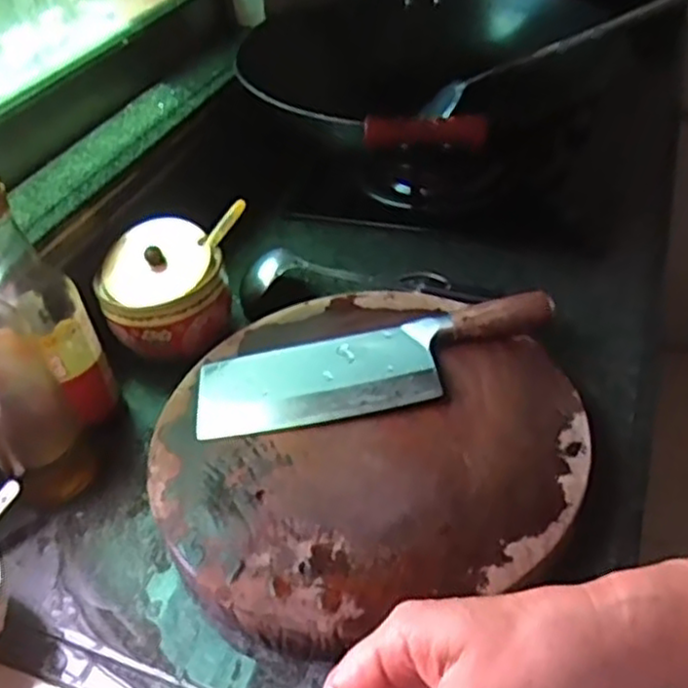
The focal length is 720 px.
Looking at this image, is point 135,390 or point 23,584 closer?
point 23,584

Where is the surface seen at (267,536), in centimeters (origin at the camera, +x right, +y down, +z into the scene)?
(-5.4, 13.6, 51.6)

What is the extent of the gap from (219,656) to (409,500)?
167 mm

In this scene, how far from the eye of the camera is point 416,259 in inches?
33.19

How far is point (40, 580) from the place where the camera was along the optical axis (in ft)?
1.849

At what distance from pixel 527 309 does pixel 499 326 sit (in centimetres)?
3.2

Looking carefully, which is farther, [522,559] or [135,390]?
[135,390]

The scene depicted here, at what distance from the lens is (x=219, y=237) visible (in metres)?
0.702

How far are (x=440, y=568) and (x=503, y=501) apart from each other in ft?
0.232

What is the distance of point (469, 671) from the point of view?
0.285 meters

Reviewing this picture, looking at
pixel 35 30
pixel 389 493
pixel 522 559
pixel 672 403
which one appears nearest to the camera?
pixel 522 559

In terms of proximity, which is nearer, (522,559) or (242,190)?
(522,559)

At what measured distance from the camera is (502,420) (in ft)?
1.891

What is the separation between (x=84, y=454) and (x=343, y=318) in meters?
0.262

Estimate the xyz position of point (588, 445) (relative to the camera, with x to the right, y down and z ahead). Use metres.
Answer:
(0.185, 0.077, 0.547)

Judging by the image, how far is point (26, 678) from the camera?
506 millimetres

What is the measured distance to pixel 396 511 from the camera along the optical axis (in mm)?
521

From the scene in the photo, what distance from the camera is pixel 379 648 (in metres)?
0.311

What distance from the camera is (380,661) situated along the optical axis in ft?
1.018

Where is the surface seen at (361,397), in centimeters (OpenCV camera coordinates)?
(1.4, 4.4, 60.0)

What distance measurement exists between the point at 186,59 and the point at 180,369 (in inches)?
23.94

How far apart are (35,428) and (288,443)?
0.206m

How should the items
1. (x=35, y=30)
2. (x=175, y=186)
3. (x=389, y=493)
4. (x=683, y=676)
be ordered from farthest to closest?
1. (x=35, y=30)
2. (x=175, y=186)
3. (x=389, y=493)
4. (x=683, y=676)
